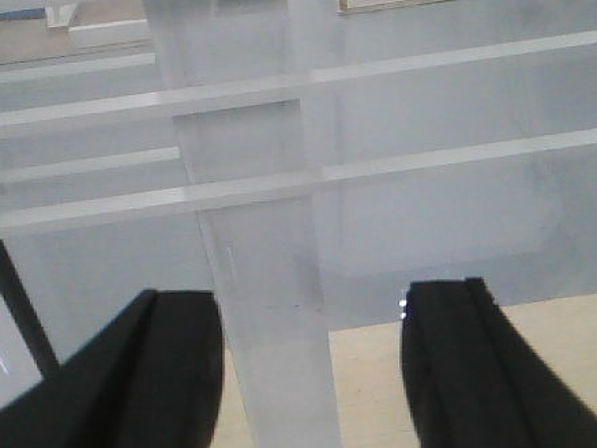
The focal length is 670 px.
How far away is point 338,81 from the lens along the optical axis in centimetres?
35.7

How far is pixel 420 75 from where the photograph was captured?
358 millimetres

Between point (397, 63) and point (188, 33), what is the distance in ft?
0.361

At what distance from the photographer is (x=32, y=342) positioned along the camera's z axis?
47.8cm

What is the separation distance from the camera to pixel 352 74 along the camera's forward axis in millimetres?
355

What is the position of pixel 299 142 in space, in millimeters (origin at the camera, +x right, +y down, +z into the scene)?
(0, -46, 378)

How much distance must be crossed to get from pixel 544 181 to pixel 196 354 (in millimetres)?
354

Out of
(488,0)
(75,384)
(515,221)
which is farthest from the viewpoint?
(515,221)

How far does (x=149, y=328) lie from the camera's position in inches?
4.17

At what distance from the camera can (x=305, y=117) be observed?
0.369 meters

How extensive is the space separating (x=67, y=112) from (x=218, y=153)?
9.5 cm

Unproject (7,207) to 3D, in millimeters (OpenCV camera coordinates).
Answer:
(-181, -11, 428)

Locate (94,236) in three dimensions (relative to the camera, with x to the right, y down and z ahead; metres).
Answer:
(-0.125, 0.007, 0.422)

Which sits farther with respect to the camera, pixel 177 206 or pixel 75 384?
pixel 177 206

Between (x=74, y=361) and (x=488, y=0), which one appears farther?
(x=488, y=0)

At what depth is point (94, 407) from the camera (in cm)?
8.5

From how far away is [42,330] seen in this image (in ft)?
1.502

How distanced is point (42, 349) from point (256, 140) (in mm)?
221

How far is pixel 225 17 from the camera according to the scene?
329 mm

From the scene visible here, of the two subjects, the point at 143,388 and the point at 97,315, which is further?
the point at 97,315

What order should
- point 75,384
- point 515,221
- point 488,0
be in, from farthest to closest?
point 515,221, point 488,0, point 75,384

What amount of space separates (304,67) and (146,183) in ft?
0.386
